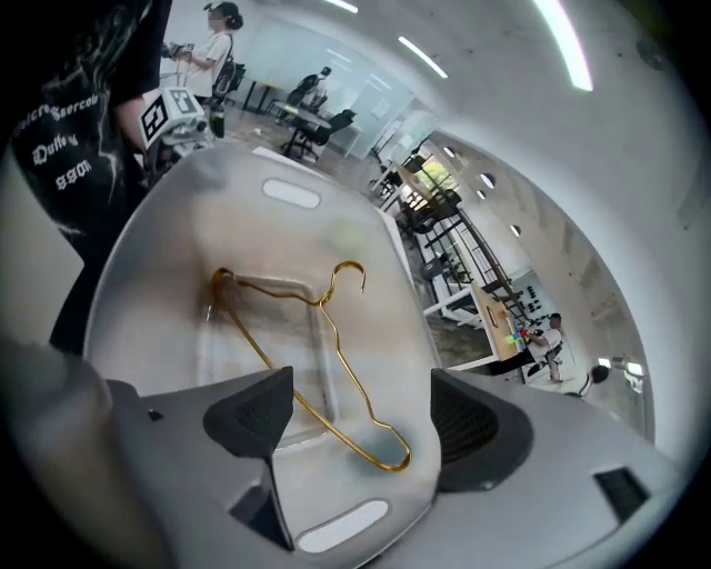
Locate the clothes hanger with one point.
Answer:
(339,358)

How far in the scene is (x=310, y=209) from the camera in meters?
0.224

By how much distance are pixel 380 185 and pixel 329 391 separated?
4194 mm

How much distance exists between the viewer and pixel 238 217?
7.55 inches

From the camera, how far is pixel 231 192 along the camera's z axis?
15.9cm

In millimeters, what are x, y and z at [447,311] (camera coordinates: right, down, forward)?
(1382, 408, 2419)

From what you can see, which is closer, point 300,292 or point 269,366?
point 269,366

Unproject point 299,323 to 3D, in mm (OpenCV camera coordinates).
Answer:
(-115, 76, 315)

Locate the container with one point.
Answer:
[168, 256]

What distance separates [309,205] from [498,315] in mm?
2353

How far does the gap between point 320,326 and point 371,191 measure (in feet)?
11.934

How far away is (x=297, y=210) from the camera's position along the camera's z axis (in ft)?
0.723

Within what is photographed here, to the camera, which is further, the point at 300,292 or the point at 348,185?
the point at 348,185

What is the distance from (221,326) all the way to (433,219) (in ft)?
9.718

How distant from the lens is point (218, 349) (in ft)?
0.668

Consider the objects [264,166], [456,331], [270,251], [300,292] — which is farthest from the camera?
[456,331]

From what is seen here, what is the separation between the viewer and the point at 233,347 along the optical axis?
0.221m

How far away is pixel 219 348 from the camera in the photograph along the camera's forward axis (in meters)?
0.206

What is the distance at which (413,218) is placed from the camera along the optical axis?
267.4 cm
